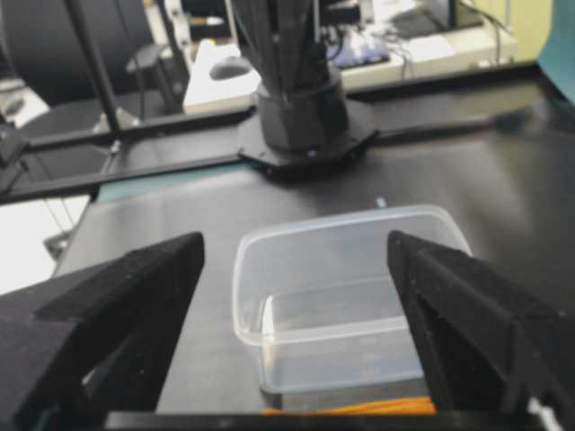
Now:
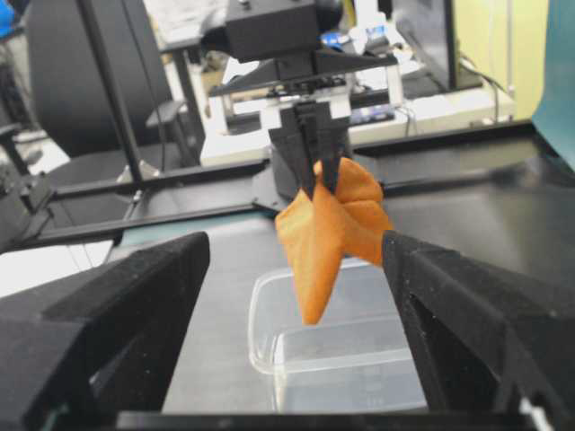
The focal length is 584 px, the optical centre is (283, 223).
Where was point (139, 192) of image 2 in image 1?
[118, 143]
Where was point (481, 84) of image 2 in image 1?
[481, 23]
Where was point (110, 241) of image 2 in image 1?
[87, 197]
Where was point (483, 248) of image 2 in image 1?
[487, 200]
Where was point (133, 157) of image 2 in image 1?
[110, 106]
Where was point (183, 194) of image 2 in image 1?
[164, 144]
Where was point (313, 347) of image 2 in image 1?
[304, 311]
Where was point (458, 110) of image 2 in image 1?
[457, 51]
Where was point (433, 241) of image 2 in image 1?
[432, 194]
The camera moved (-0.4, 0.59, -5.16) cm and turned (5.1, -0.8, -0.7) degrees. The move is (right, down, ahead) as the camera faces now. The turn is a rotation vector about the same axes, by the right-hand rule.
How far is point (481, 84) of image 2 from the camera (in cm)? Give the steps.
Same point in image 1: (481, 23)
Lens distortion: small
Corrected for the turn = (481, 23) rotated by (-5.1, 0.8, 0.7) degrees = (487, 81)
Disparity in x = 487 - 481 = 6 px, too small to triangulate
Depth ≈ 123.0 cm
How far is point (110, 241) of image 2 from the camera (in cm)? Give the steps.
Same point in image 1: (87, 197)
Lens distortion: small
Corrected for the turn = (87, 197) rotated by (-5.1, 0.8, 0.7) degrees = (96, 247)
Disparity in x = 96 - 110 = -14 px
Pixels from centre = 96 - 283 = -187 px
Depth = (focal length × move right - pixels from centre × move ahead) / disparity = (584 × (-0.4) - (-187) × (-5.16)) / (-14) = (-233.6 - 964.92) / (-14) = -1198.52 / (-14) = 85.6 cm
